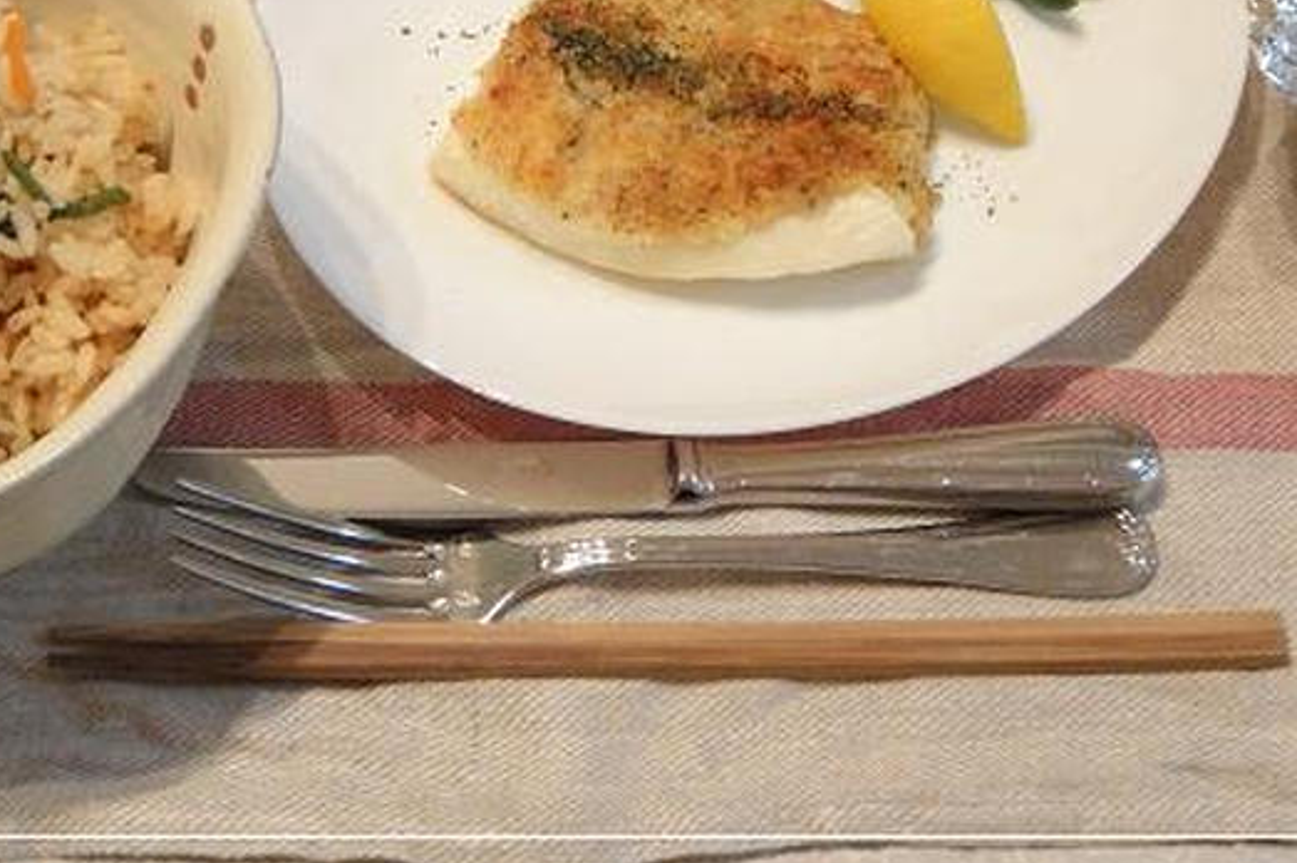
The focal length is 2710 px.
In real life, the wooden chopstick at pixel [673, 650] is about twenty-three centimetres long.
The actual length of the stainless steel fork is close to nineteen centimetres.
